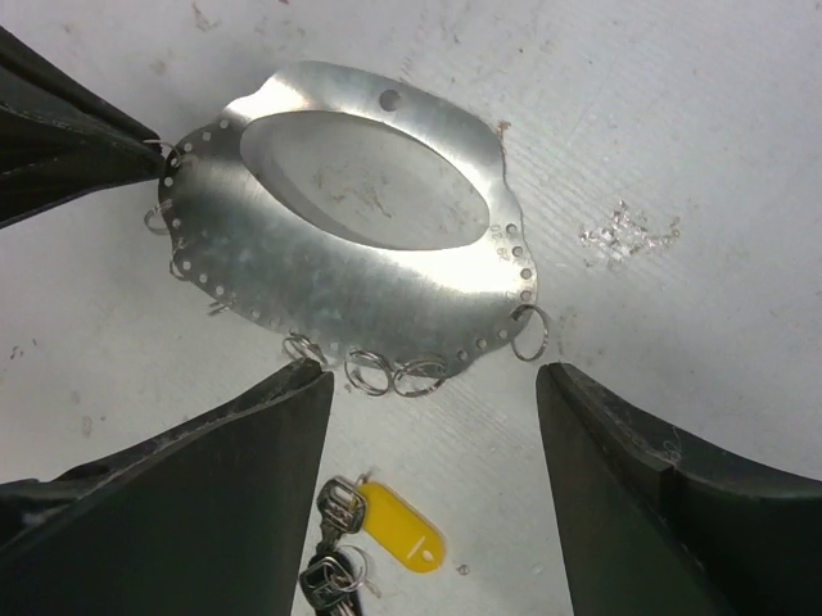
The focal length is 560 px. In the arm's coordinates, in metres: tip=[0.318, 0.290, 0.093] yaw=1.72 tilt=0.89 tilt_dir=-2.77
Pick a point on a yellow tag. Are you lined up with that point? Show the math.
Yellow tag: at (394, 522)
Going straight down, the gripper lands at: (489, 347)
Gap right in the picture ≈ -0.042 m
Gap up in the picture ≈ -0.080 m
Picture right, in the arm's axes = (cos(yaw), sin(yaw)) = (cos(1.72), sin(1.72)) = (-0.149, 0.989)
Picture up, in the arm's axes = (-sin(yaw), cos(yaw)) = (-0.989, -0.149)
Move = gap right * picture right + gap up * picture up = -0.042 * (-0.149, 0.989) + (-0.080) * (-0.989, -0.149) = (0.085, -0.030) m
Target = tip + move = (0.318, 0.290) + (0.085, -0.030) = (0.403, 0.260) m
Length of the move = sqrt(0.085^2 + (-0.030)^2) = 0.090 m
Lined up (within 0.02 m)? 0.090 >= 0.02, so no
